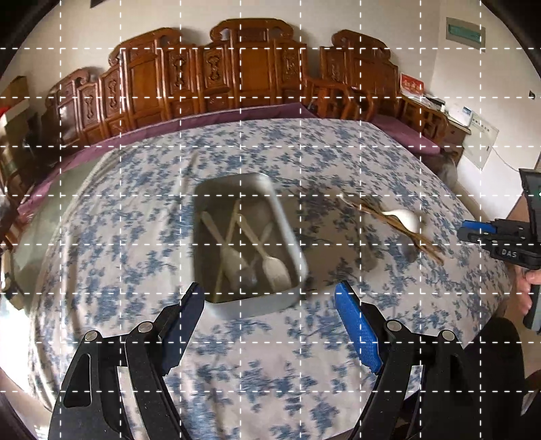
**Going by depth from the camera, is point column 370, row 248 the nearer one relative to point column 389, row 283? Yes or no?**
no

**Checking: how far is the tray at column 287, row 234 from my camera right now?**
The camera sees the tray at column 287, row 234 at a depth of 26.6 cm.

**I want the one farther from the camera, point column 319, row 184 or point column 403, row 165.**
Of the two, point column 319, row 184 and point column 403, row 165, the farther is point column 403, row 165.

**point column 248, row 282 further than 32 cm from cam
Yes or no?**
no

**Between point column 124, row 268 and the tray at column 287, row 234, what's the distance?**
Going straight from point column 124, row 268 to the tray at column 287, row 234 covers 25.6 cm.

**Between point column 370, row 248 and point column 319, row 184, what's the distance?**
The straight-line distance between point column 370, row 248 and point column 319, row 184 is 16.9 cm.

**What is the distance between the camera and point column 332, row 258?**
Point column 332, row 258 sits 28.7 cm from the camera.

